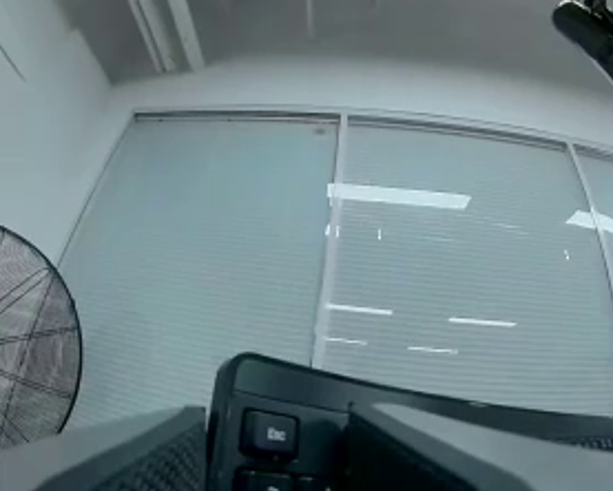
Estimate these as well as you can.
Depth estimate for the spot at pixel (29, 186), please. Answer in cm. Use a full sentence. From the viewpoint of this photo, the spot at pixel (29, 186) is 109.2 cm away.
How far are the spot at pixel (29, 186) and the spot at pixel (162, 242) from each other (cm)? Use a full sentence. A straight line from the spot at pixel (29, 186) to the spot at pixel (162, 242) would be 66.0 cm long.
Depth-wise, the spot at pixel (94, 277) or the spot at pixel (67, 111): which comes first? Use a full sentence. Comparing the spot at pixel (94, 277) and the spot at pixel (67, 111), the smaller distance from the camera belongs to the spot at pixel (94, 277).
Which one is closer up, the spot at pixel (326, 29) or the spot at pixel (162, 242)? Use a full sentence. Of the spot at pixel (326, 29) and the spot at pixel (162, 242), the camera is closer to the spot at pixel (162, 242).
